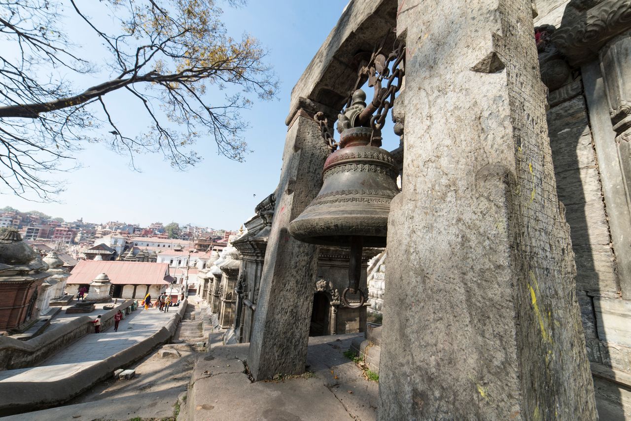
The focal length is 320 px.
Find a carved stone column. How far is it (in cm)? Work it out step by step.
Pixel: (289, 256)
Opposite edges: (272, 377), (310, 102)
Apparent size = √((310 - 272)² + (377 - 102)²) = 278 px
Actual size ≈ 183.2 cm
Distance = focal length · actual size / apparent size = 320 · 183.2 / 278 = 210.9 cm
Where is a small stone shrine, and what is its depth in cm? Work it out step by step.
Pixel: (252, 267)
Opposite edges: (238, 342), (268, 195)
Apparent size = √((268 - 238)² + (342 - 195)²) = 150 px
Actual size ≈ 200.0 cm
Distance = focal length · actual size / apparent size = 320 · 200.0 / 150 = 426.7 cm
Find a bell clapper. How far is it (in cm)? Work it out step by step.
Pixel: (355, 272)
Opposite edges: (353, 308), (357, 235)
Apparent size = √((357 - 353)² + (308 - 235)²) = 73 px
Actual size ≈ 37.4 cm
Distance = focal length · actual size / apparent size = 320 · 37.4 / 73 = 163.9 cm
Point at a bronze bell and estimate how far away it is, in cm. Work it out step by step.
Pixel: (351, 201)
Opposite edges: (342, 301), (367, 128)
Apparent size = √((367 - 342)² + (301 - 128)²) = 175 px
Actual size ≈ 87.0 cm
Distance = focal length · actual size / apparent size = 320 · 87.0 / 175 = 159.1 cm
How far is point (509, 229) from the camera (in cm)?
91.6
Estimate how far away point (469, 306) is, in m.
0.949
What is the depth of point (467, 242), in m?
0.981
